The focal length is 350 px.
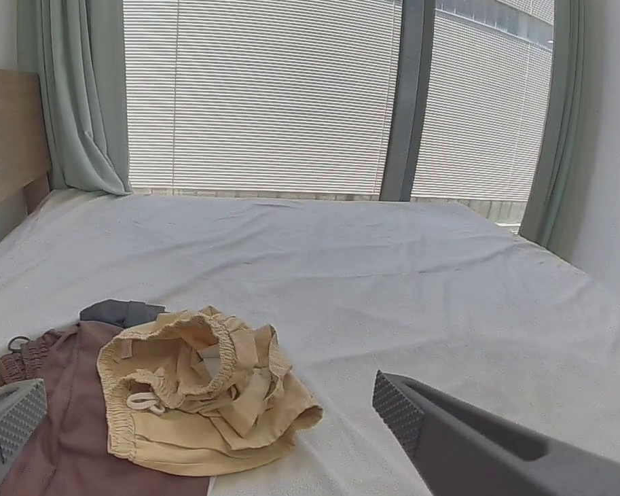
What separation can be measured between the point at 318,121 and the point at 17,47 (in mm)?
1303

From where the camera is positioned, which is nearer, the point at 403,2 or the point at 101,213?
the point at 101,213

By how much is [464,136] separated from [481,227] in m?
0.524

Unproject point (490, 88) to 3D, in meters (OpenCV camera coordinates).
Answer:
(0.985, -0.785, 1.717)

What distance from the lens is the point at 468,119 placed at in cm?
173.7

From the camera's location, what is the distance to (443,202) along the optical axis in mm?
1860

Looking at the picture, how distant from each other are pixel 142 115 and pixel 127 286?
0.872 meters

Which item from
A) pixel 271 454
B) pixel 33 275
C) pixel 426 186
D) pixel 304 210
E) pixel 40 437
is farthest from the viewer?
pixel 426 186

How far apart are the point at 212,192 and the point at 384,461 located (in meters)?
1.266

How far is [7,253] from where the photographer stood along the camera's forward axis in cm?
65.4

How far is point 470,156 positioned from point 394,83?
1.840 feet

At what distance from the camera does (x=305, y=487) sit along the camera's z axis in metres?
0.399

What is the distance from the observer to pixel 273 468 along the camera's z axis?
0.415m

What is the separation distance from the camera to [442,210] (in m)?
1.688

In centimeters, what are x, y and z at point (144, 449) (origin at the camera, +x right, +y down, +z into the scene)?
(-16.7, 22.9, 33.3)

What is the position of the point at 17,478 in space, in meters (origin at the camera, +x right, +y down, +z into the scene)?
(-0.270, 0.250, 0.241)

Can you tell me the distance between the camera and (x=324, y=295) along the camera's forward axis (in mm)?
820

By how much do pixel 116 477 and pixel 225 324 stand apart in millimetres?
228

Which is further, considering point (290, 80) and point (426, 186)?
point (426, 186)

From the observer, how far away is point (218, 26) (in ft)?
3.988

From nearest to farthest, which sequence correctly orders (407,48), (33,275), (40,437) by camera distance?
(40,437)
(33,275)
(407,48)

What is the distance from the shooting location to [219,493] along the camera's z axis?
36.4 cm

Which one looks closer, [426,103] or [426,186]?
[426,103]
